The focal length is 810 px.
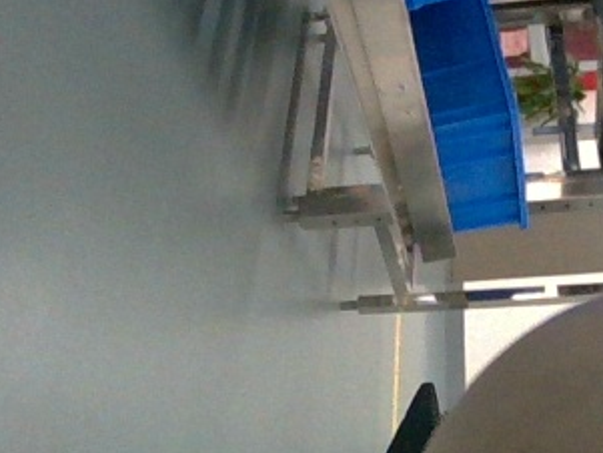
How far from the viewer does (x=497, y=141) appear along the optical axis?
4.298ft

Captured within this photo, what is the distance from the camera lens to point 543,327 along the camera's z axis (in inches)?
3.86

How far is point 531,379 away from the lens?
0.091m

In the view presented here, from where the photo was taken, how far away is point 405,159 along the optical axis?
130.4 cm

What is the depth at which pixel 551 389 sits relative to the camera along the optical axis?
0.290 feet

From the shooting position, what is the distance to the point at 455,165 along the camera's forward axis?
136.6 centimetres

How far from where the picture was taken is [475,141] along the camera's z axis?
51.75 inches

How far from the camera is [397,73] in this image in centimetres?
114.9
